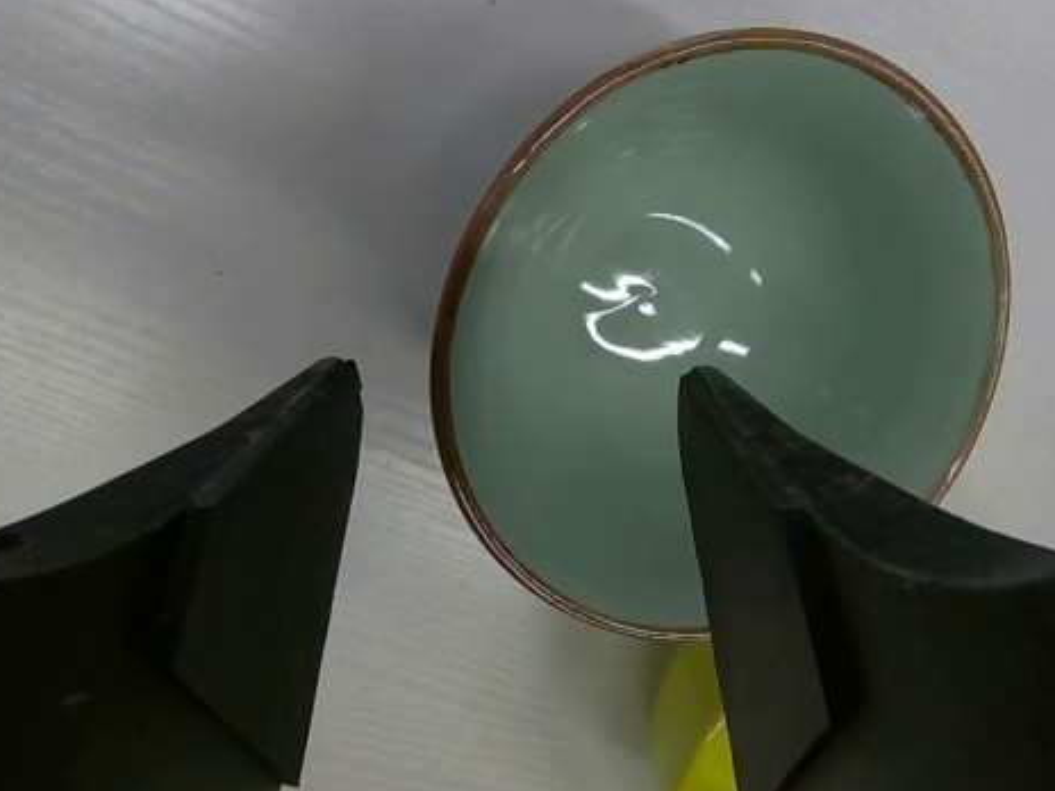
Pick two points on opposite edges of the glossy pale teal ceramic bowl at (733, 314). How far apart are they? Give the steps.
Actual span ≈ 11.8 cm
Edge pixels: (447, 477), (981, 162)
Apparent span = √((981 − 447)² + (477 − 162)²) = 620 px
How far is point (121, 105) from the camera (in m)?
0.183
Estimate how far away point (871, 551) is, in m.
0.071
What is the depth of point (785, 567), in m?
0.081
